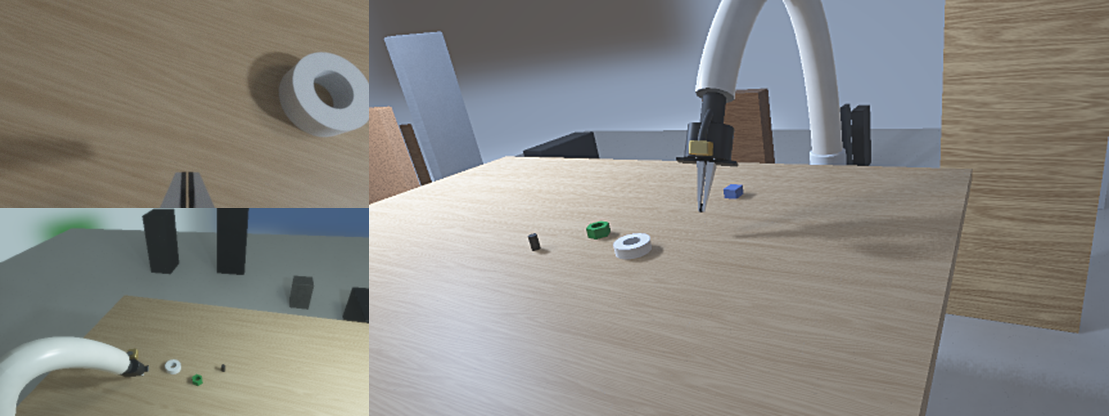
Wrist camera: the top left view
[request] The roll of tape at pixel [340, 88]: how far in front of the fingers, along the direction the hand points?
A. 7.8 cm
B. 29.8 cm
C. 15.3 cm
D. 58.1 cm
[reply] A
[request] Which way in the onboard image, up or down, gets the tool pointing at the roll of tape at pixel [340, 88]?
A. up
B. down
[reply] A
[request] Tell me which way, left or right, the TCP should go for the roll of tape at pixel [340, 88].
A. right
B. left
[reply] A
